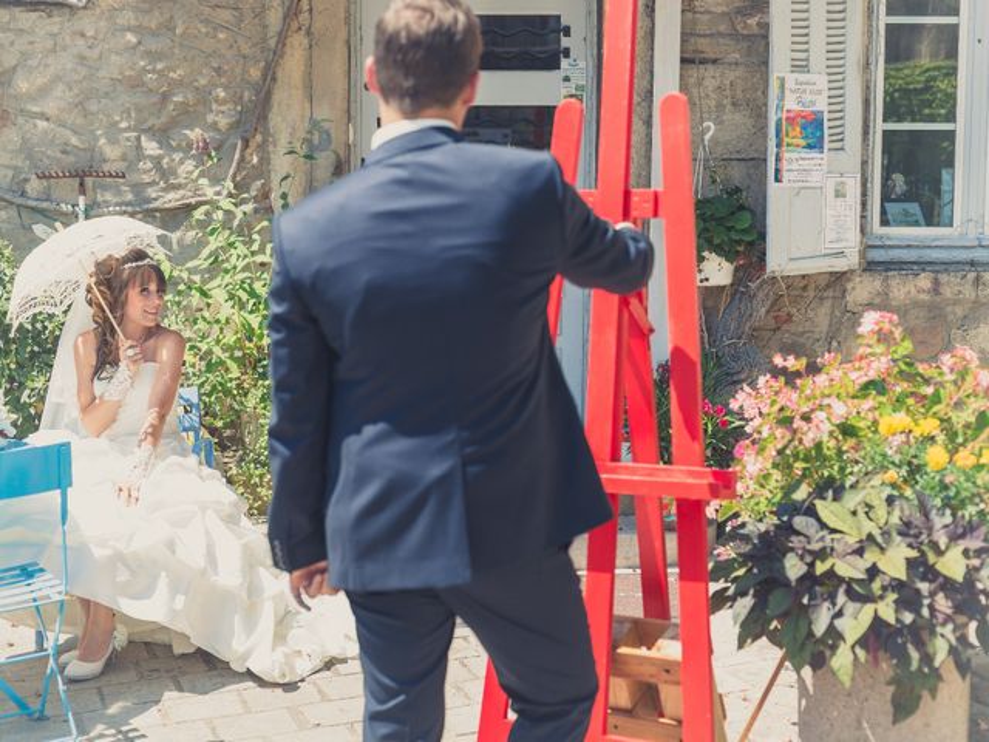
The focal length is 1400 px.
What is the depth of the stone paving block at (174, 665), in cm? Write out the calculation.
Edges: (139, 665), (209, 666)
Real size ≈ 22.6 cm
Size in pixels = √((209 - 139)² + (666 - 665)²) = 70 px
Distance = focal length · real size / size in pixels = 1400 · 22.6 / 70 = 452.0 cm
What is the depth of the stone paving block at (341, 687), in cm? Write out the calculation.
Edges: (313, 687), (362, 682)
Real size ≈ 15.3 cm
Size in pixels = √((362 - 313)² + (687 - 682)²) = 49 px
Distance = focal length · real size / size in pixels = 1400 · 15.3 / 49 = 437.1 cm
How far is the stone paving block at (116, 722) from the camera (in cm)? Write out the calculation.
Edges: (76, 717), (156, 717)
Real size ≈ 23.2 cm
Size in pixels = 156 - 76 = 80 px
Distance = focal length · real size / size in pixels = 1400 · 23.2 / 80 = 406.0 cm
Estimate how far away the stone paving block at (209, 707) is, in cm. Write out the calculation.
Edges: (160, 709), (244, 704)
Real size ≈ 25.0 cm
Size in pixels = √((244 - 160)² + (709 - 704)²) = 84 px
Distance = focal length · real size / size in pixels = 1400 · 25.0 / 84 = 416.7 cm
